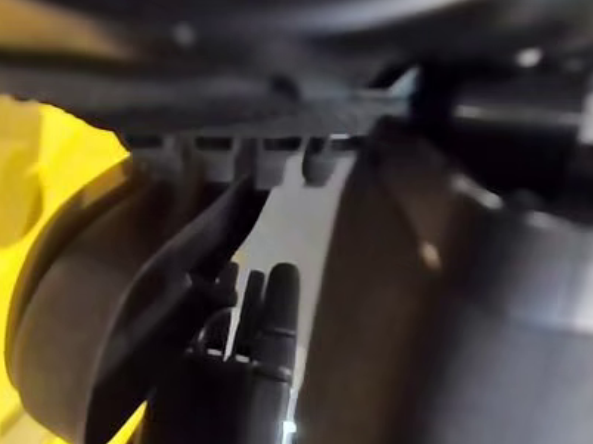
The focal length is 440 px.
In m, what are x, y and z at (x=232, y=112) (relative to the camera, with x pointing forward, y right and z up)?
(0.065, -0.010, 0.017)

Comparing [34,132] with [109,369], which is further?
[109,369]

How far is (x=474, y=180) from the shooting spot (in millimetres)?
45

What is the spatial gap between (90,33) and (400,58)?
34 millimetres

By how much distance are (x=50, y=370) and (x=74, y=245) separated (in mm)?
42

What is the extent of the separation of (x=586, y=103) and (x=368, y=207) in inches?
1.00

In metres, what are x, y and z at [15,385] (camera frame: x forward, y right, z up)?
(0.146, -0.098, -0.057)

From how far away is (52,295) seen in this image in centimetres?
13.9

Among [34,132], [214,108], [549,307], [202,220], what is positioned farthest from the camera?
[202,220]

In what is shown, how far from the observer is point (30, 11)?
0.142 ft

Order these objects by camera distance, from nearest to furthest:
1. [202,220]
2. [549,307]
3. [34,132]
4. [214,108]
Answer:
[549,307] < [214,108] < [34,132] < [202,220]

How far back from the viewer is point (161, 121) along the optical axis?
72 mm

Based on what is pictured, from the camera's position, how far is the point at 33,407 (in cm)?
14.6

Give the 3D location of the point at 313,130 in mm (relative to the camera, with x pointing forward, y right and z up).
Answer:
(78, 3, 16)

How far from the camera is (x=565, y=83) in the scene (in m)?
0.052

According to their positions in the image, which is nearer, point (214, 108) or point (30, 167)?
point (214, 108)

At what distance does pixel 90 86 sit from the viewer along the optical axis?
0.188ft

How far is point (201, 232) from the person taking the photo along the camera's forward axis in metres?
0.181

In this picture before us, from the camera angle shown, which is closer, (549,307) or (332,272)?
(549,307)

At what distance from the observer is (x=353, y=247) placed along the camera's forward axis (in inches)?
2.31

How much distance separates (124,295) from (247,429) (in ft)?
0.357
